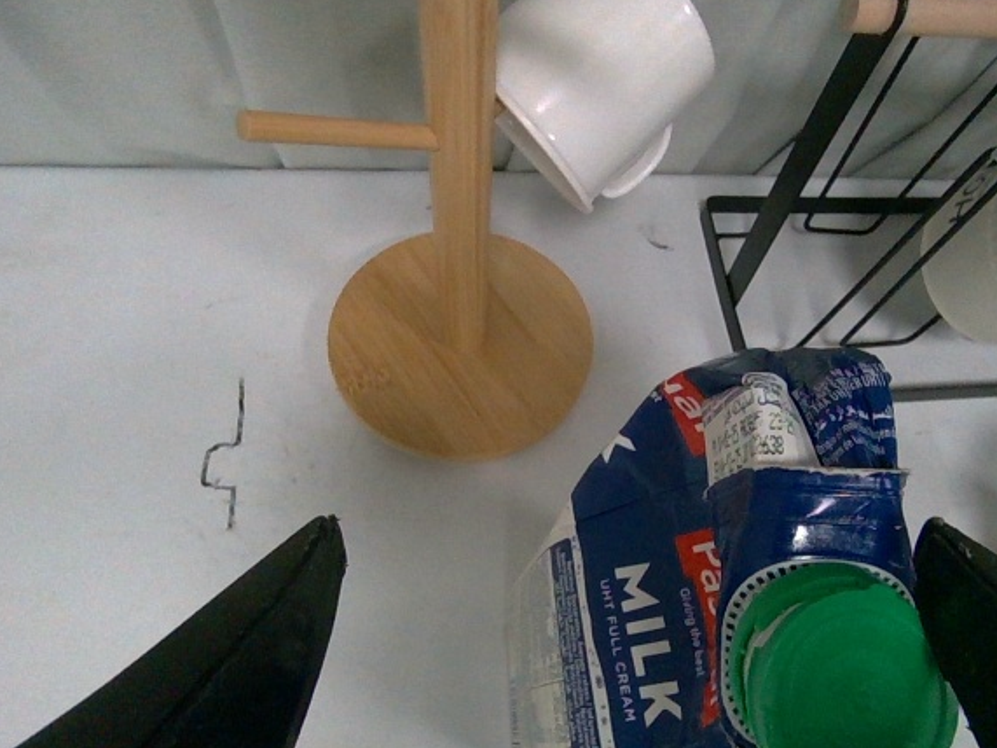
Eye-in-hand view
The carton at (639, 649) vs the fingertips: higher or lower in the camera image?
In the camera image, the carton at (639, 649) appears lower than the fingertips.
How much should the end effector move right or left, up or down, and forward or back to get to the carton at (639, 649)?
1 inch to the right, 3 inches down, 2 inches forward.
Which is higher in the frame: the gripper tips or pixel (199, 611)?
In the frame, the gripper tips appear higher than pixel (199, 611).
